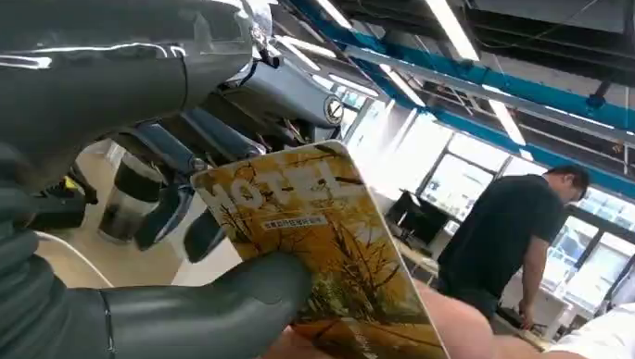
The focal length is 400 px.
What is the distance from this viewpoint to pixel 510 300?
2149mm

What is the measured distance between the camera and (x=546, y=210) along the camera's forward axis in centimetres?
184.7

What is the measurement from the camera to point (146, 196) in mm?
661

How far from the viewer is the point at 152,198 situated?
0.666 m

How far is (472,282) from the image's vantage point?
1915 mm

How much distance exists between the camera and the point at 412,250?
2732mm
